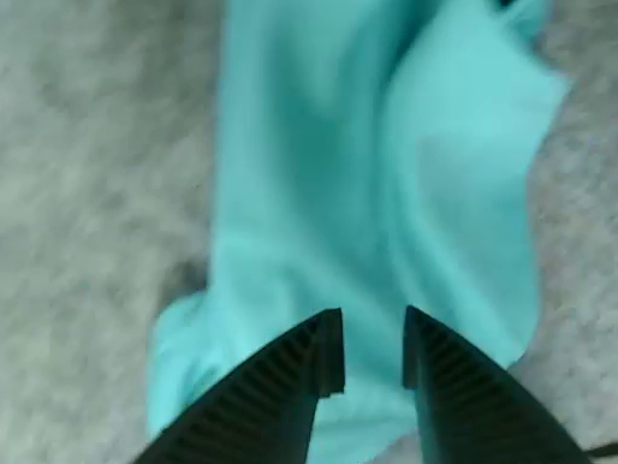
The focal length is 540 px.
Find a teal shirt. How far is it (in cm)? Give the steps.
Position in the image: (354, 123)
Endpoints: (214, 201), (530, 241)
Size in the image = √((530 - 214)² + (241 - 201)²) = 319 px
Physical size ≈ 12.1 cm
Distance from the camera = focal length × physical size / size in the image = 540 × 12.1 / 319 = 20.5 cm
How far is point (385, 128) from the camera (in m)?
0.20
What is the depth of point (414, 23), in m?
0.19
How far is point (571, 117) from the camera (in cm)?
19.2
